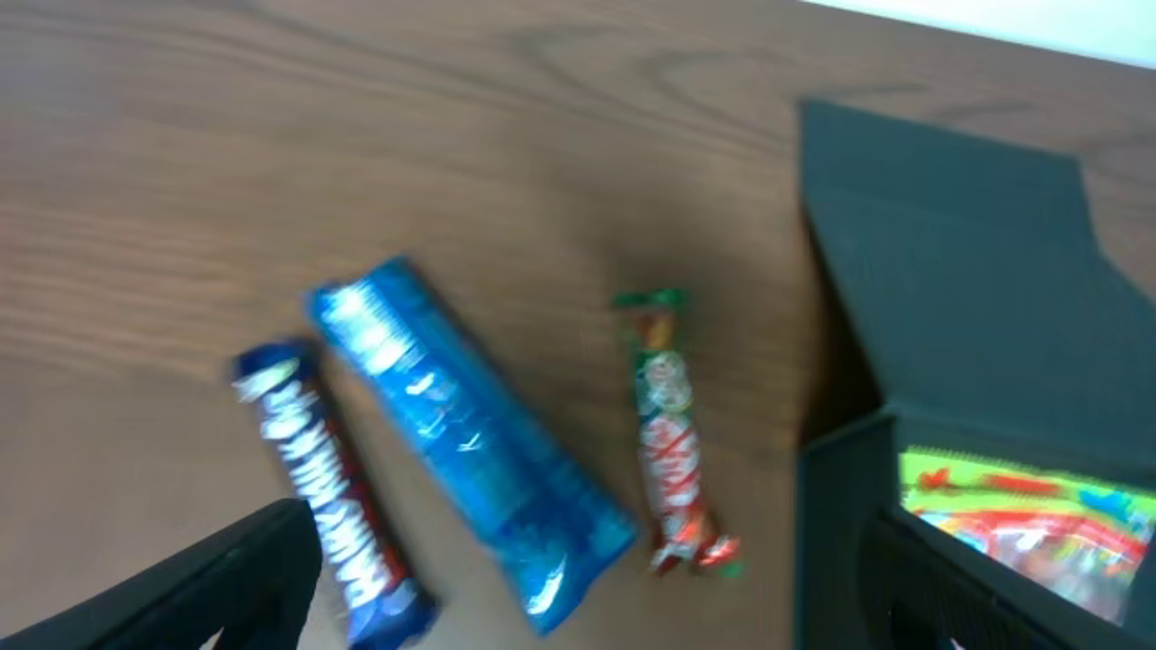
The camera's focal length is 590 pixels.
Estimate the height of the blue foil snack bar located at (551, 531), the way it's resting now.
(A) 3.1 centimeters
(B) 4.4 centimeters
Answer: (B) 4.4 centimeters
